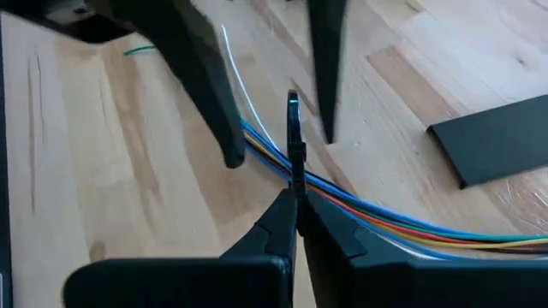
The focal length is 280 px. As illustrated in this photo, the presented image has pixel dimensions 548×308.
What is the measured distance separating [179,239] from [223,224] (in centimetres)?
3.2

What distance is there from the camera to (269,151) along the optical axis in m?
0.217

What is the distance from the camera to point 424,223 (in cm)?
18.4

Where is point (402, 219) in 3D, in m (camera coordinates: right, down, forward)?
(0.086, 0.044, 0.187)

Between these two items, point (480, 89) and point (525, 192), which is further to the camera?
point (480, 89)

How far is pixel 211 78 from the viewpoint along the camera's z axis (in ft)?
0.347

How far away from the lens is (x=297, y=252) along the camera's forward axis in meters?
0.183

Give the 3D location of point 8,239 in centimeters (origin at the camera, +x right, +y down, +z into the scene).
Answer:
(-19.6, 6.3, 20.3)

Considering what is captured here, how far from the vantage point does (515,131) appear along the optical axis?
202mm

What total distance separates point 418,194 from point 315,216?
0.472 feet

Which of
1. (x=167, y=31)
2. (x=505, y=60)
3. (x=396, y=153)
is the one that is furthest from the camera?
(x=505, y=60)

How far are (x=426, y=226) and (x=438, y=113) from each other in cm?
9.4

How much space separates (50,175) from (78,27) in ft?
0.490

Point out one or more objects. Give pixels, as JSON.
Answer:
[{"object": "cables", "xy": [402, 218]}]

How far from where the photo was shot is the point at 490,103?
0.222 meters

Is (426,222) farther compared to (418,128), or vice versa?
(418,128)

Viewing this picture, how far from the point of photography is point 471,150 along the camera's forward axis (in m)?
0.198

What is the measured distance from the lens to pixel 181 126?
235mm
